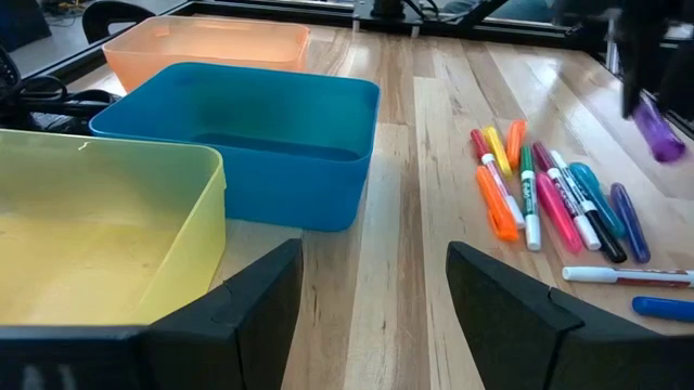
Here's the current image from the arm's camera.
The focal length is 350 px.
depth to point <544, 346>	63 millimeters
point <593, 70>-point <589, 93> closer to camera	point <589, 93>
extra camera distance point <46, 28> compared to point <525, 232>	2734 millimeters
more remote of point <227, 220> and point <194, 287>	point <227, 220>
point <194, 287> distance from point <227, 220>	75 millimeters
distance point <544, 346> to point <46, 28>	4236 millimeters
